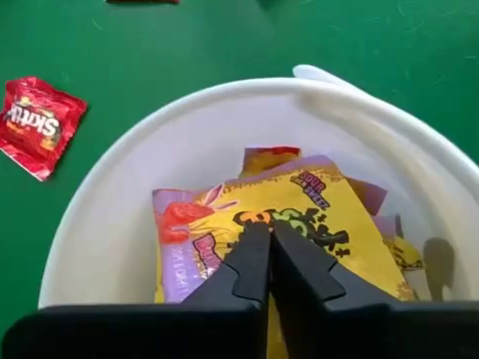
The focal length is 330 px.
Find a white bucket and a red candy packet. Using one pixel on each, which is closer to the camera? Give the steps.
White bucket: at (180, 151), depth ≈ 11.8 cm
Red candy packet: at (31, 130), depth ≈ 25.7 cm
Depths: 11.8 < 25.7
Closer: white bucket
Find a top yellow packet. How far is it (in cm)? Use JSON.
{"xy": [299, 193], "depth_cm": 12.0}
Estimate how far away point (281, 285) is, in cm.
8.5
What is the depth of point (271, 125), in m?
0.116
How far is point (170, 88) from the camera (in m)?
0.239
